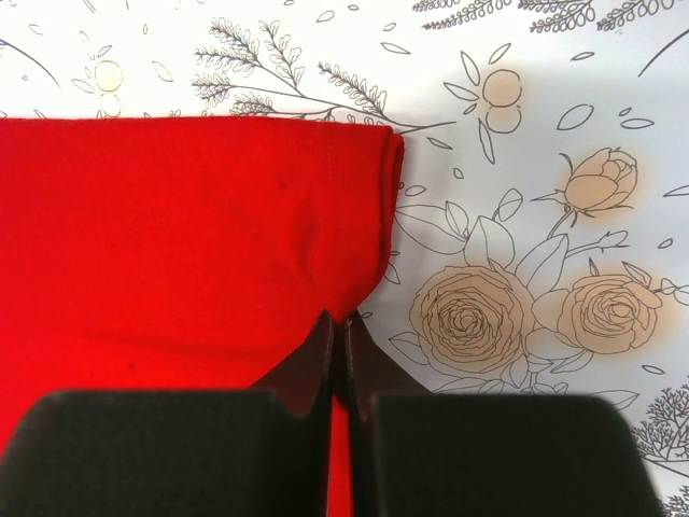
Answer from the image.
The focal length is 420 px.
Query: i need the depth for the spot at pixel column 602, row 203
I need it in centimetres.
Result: About 11.9 centimeters.
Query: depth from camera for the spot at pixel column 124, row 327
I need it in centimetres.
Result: The camera is 17.8 centimeters from the spot at pixel column 124, row 327.
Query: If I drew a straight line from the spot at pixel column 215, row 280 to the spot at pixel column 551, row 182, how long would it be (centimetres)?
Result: Roughly 11.7 centimeters.
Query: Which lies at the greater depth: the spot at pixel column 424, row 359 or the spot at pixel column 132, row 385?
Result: It's the spot at pixel column 132, row 385.
